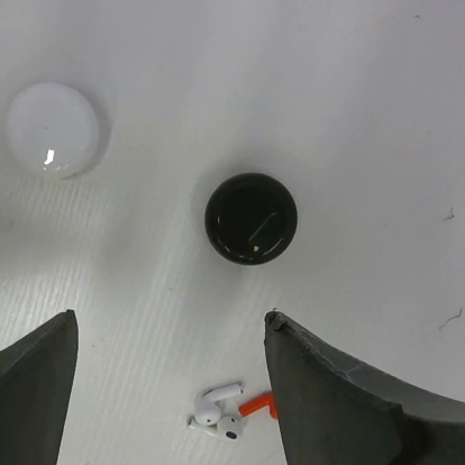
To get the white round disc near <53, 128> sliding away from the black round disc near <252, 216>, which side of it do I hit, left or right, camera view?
right

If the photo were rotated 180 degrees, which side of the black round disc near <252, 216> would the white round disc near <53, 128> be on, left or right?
right

